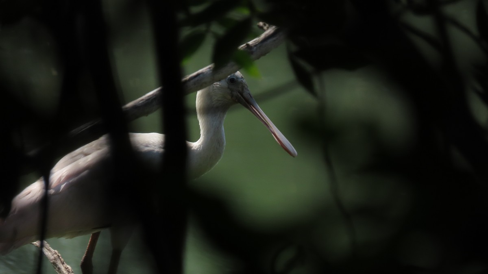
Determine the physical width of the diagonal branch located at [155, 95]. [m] 0.03 meters
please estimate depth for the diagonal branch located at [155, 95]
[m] 1.49 meters
